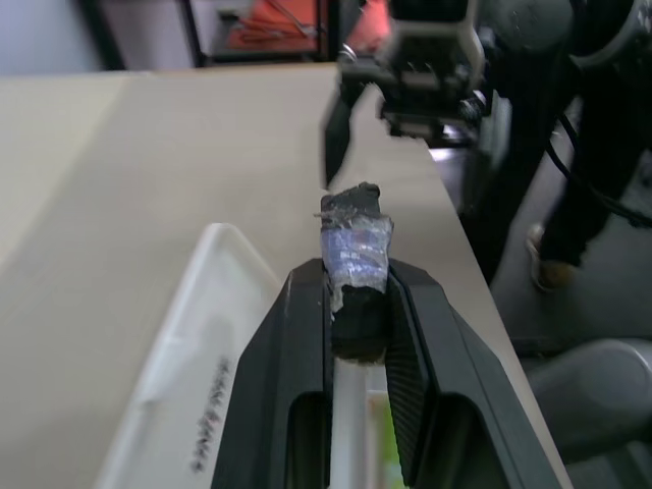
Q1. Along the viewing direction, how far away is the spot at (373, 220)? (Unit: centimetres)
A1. around 9.5 cm

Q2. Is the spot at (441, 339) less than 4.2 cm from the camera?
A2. nope

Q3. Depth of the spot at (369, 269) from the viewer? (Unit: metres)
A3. around 0.087 m

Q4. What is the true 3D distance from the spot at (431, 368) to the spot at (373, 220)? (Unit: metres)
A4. around 0.041 m

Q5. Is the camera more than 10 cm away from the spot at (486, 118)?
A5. yep

